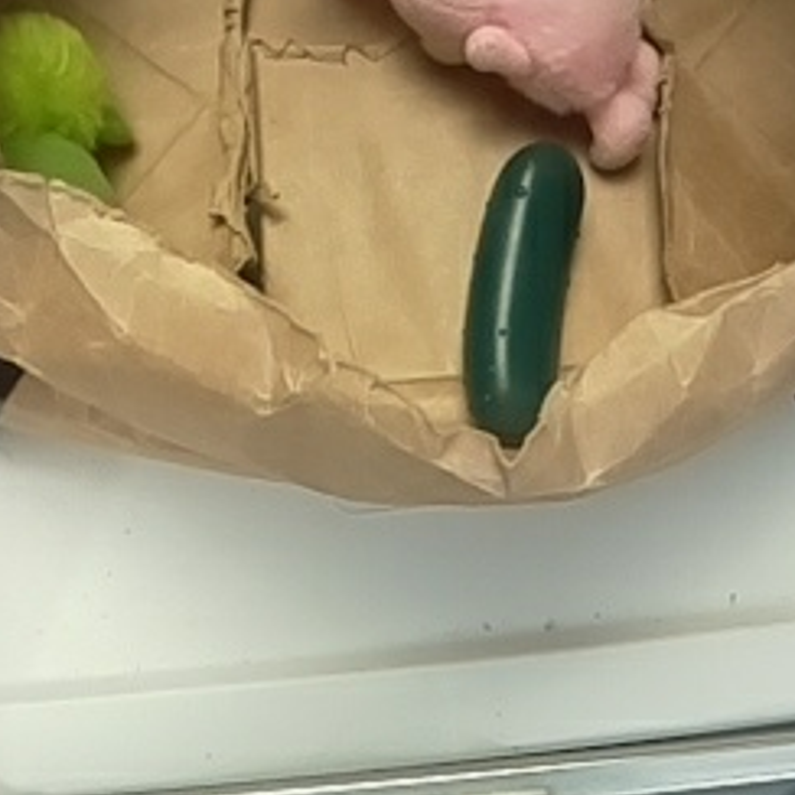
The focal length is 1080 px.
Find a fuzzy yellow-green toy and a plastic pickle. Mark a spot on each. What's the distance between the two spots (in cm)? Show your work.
Fuzzy yellow-green toy: pixel (37, 89), depth ≈ 25.9 cm
Plastic pickle: pixel (526, 291), depth ≈ 26.3 cm
Gap across the image ≈ 12.9 cm
Depth gap = 26.3 - 25.9 = 0.4 cm
Distance = sqrt(gap across the image^2 + depth gap^2) = sqrt(12.9^2 + 0.4^2) = 12.9 cm
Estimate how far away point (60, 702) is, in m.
0.282
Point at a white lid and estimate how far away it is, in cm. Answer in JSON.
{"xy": [386, 604], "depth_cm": 28.0}
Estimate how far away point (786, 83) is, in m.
0.284
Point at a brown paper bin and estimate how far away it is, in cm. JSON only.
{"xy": [288, 373], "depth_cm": 16.8}
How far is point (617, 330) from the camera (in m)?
0.280
